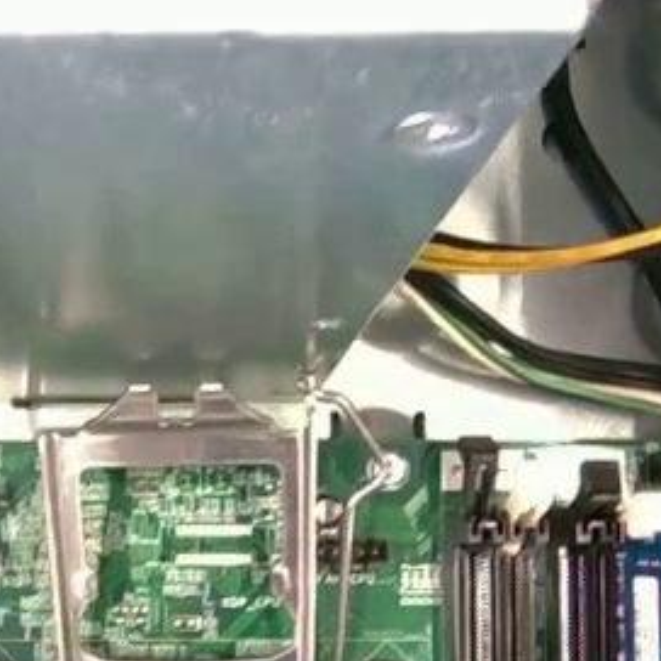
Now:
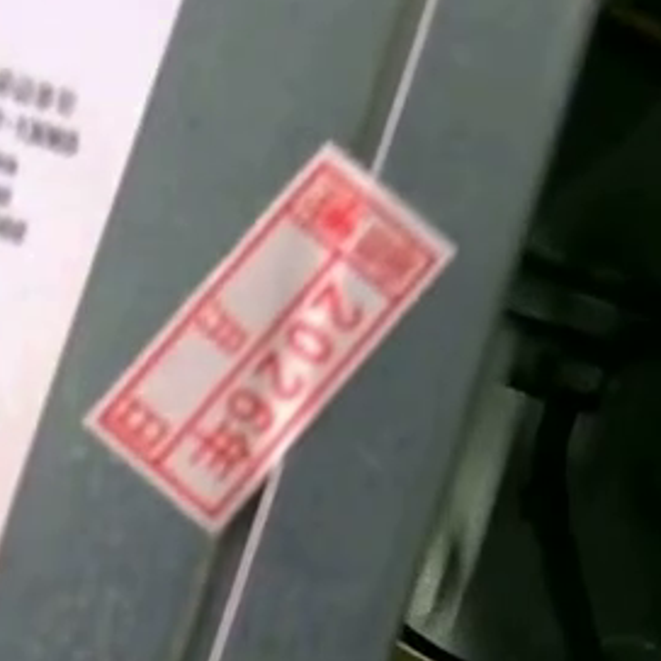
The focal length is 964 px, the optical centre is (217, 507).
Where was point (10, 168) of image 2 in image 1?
out of view
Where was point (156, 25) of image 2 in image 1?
out of view
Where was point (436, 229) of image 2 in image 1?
out of view
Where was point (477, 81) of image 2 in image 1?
out of view
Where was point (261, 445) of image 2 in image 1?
out of view
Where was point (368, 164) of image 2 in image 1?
out of view
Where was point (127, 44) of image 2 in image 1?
out of view
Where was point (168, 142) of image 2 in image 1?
out of view
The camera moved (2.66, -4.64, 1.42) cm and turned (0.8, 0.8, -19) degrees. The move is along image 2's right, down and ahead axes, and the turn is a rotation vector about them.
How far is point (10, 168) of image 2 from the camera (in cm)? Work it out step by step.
In image 1: out of view, so can't triangulate
Estimated depth ≈ 3.9 cm
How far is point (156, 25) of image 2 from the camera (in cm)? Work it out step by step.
In image 1: out of view, so can't triangulate
Estimated depth ≈ 3.9 cm
